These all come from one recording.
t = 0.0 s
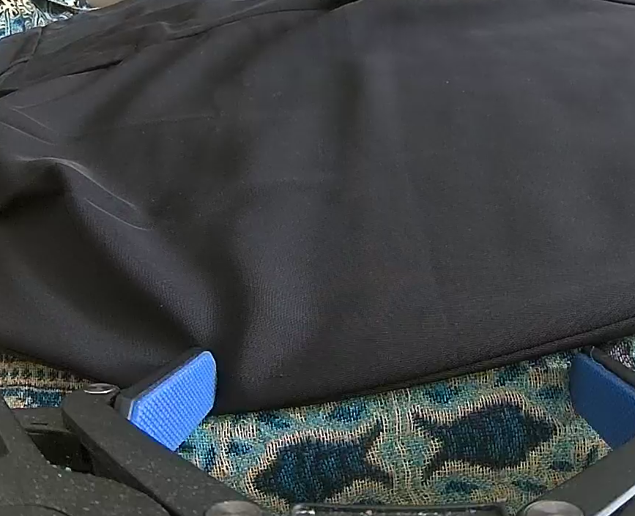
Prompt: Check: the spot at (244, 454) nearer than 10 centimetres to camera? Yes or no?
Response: no

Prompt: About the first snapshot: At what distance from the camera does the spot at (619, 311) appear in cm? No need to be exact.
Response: 14 centimetres

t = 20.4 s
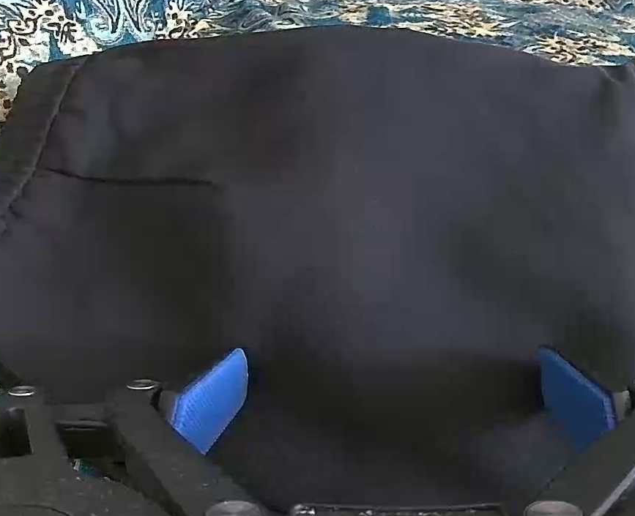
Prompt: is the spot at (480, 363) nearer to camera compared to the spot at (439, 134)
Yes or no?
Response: yes

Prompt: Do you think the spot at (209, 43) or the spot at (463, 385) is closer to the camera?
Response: the spot at (463, 385)

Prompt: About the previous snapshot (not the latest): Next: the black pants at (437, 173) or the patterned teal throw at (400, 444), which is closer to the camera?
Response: the patterned teal throw

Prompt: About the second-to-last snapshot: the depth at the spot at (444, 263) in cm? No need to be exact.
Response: 16 centimetres

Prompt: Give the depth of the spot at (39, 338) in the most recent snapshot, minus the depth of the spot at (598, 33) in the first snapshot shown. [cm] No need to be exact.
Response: -6 centimetres

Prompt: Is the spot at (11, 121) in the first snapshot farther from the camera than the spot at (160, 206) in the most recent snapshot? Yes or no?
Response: yes

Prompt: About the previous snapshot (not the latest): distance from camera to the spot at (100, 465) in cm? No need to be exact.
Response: 8 centimetres

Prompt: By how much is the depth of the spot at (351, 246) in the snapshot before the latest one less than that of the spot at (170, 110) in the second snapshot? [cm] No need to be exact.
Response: 5 centimetres

